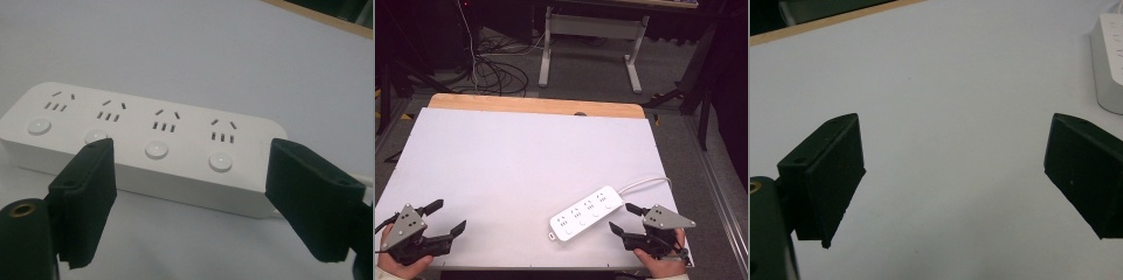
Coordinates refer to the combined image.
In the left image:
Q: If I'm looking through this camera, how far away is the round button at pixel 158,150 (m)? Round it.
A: 0.17 metres.
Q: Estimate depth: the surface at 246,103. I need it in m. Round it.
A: 0.26 metres.
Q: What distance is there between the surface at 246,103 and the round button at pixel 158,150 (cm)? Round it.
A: 13 centimetres.
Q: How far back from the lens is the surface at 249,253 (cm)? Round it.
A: 16 centimetres.
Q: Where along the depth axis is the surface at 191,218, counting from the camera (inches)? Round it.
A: 7 inches.
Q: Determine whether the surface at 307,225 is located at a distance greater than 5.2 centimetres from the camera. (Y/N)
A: Y.
